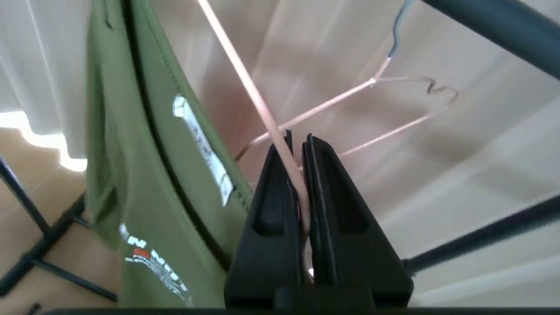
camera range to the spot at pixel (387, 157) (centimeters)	58
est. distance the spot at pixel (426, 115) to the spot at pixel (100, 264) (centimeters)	99
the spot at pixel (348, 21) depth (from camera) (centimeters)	41
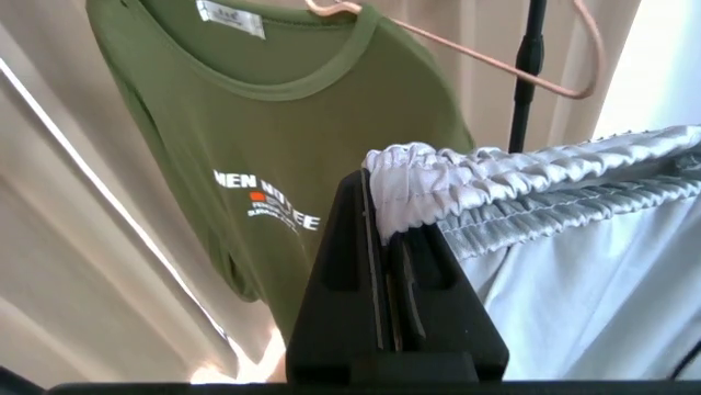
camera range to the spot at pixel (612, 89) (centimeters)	95
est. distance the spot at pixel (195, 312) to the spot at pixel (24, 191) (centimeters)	39
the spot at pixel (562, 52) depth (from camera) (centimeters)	80
